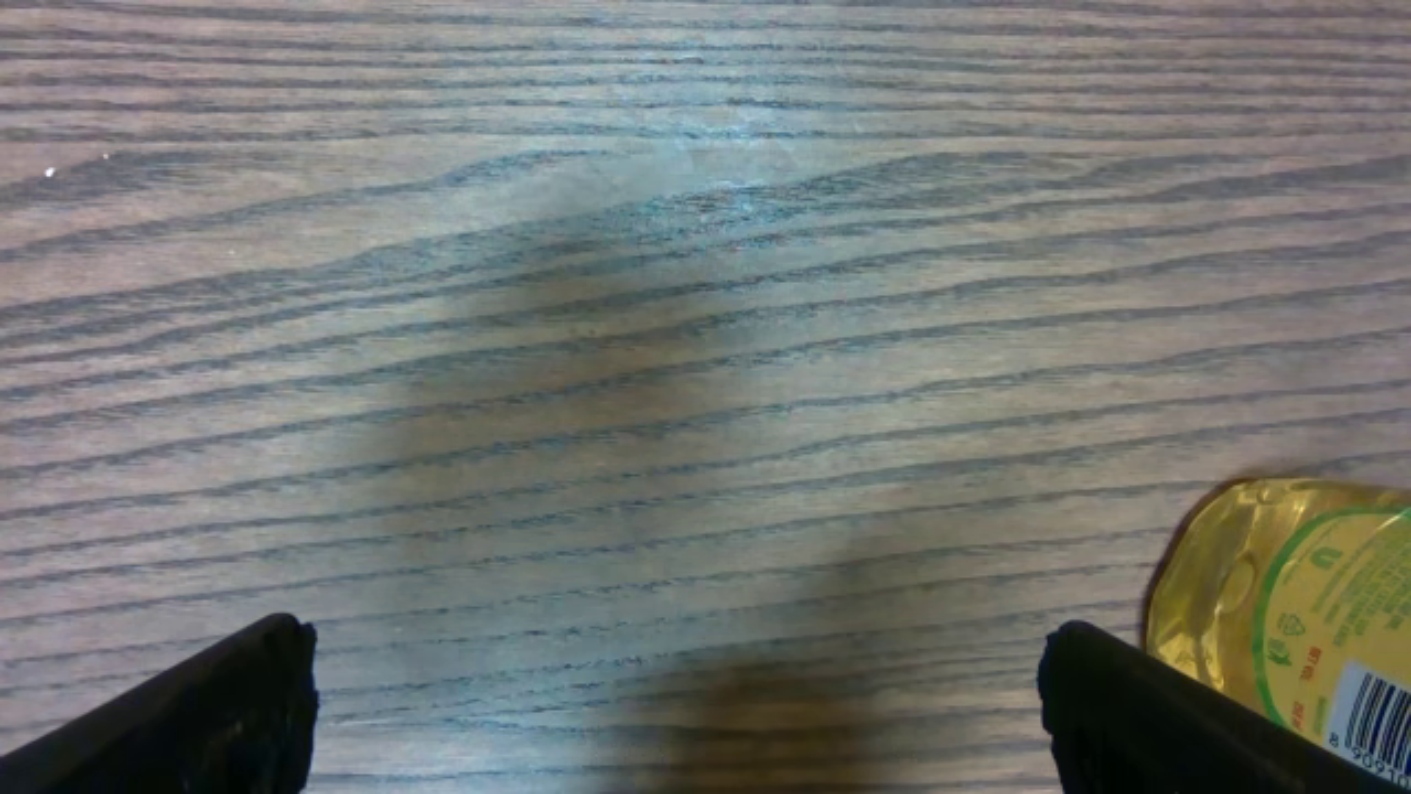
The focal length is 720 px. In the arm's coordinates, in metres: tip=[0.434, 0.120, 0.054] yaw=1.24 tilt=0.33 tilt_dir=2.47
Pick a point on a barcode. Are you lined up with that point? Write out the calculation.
Barcode: pixel (1374, 717)
Where the gripper would land: (668, 525)
Gap right in the picture ≈ 0.114 m
Gap up in the picture ≈ -0.021 m
Picture right, in the arm's axes = (cos(yaw), sin(yaw)) = (cos(1.24), sin(1.24)) = (0.325, 0.946)
Picture up, in the arm's axes = (-sin(yaw), cos(yaw)) = (-0.946, 0.325)
Move = gap right × picture right + gap up × picture up = 0.114 × (0.325, 0.946) + (-0.021) × (-0.946, 0.325) = (0.057, 0.101) m
New position = tip + move = (0.434, 0.120) + (0.057, 0.101) = (0.491, 0.221) m
Distance to move = √(0.057² + 0.101²) = 0.116 m
Lined up (within 0.02 m)? 0.116 ≥ 0.02, so no
